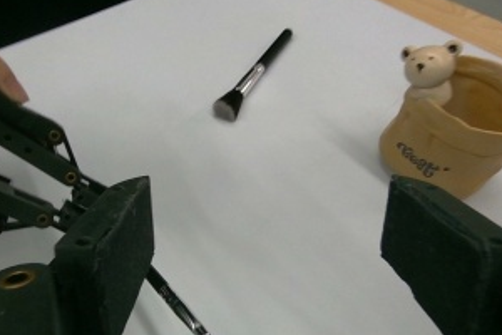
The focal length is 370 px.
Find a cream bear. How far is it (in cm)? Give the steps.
Pixel: (430, 61)
Endpoints: (431, 46), (431, 99)
Apparent span = 99 - 46 = 53 px
Physical span ≈ 3.2 cm
Distance from the camera = focal length · physical span / apparent span = 370 · 3.2 / 53 = 22.3 cm
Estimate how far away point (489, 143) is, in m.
0.212
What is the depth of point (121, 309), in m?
0.078
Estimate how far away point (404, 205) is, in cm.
9.2
